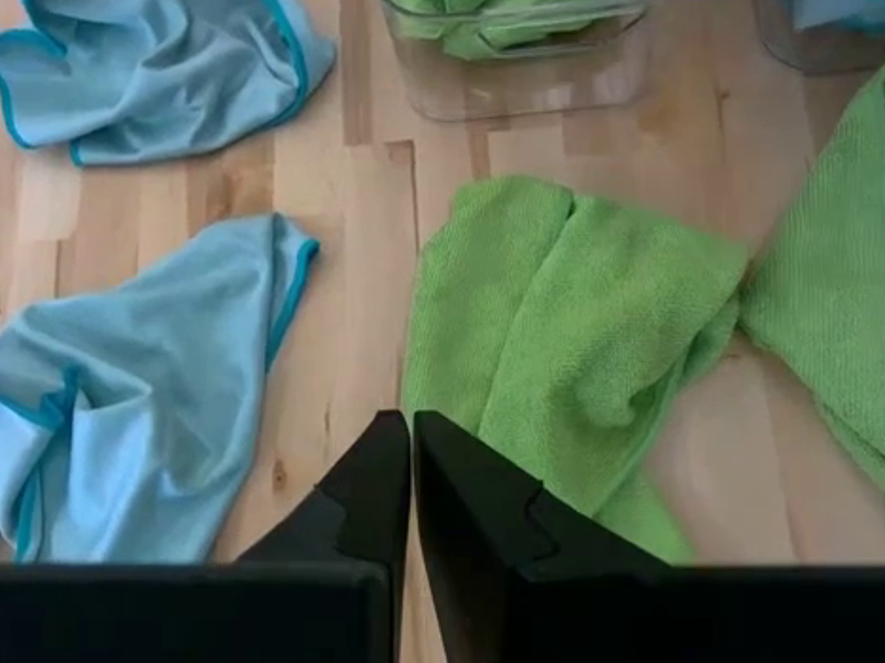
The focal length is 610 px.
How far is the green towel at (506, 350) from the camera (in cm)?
30.3
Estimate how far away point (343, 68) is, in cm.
39.3
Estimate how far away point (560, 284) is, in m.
0.305
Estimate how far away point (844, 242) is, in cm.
30.2
